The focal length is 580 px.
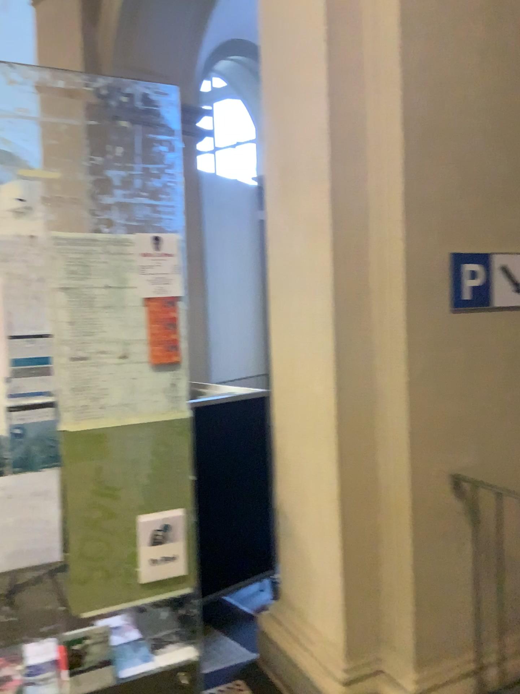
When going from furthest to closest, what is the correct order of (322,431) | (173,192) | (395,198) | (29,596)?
(29,596) > (322,431) > (395,198) > (173,192)

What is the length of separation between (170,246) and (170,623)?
4.71ft

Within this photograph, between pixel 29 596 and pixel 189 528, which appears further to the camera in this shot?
pixel 29 596

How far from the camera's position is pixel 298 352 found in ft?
7.96

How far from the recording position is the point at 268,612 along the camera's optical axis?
274 cm

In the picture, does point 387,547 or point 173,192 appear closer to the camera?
point 173,192

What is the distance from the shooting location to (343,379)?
7.13ft

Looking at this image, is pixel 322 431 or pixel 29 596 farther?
pixel 29 596

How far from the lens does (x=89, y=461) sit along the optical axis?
1875 mm

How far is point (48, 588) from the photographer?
11.5 feet

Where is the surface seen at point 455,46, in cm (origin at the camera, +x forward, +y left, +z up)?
(213, -73, 108)

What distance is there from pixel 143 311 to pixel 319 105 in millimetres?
1050

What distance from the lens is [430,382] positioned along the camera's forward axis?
2.12m

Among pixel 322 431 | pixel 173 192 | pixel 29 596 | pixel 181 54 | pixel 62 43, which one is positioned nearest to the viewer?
pixel 173 192

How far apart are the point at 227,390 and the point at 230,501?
627mm

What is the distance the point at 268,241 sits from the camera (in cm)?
242

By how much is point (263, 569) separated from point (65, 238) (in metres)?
2.17

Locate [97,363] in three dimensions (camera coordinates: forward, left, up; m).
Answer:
(1.88, 0.53, -0.08)

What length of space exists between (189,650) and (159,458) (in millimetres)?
754

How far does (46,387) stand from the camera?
5.94 feet

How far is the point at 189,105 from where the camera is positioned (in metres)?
4.44

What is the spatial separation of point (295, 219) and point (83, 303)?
0.95 m

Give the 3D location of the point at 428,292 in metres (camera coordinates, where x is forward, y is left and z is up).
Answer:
(2.10, -0.62, 0.17)
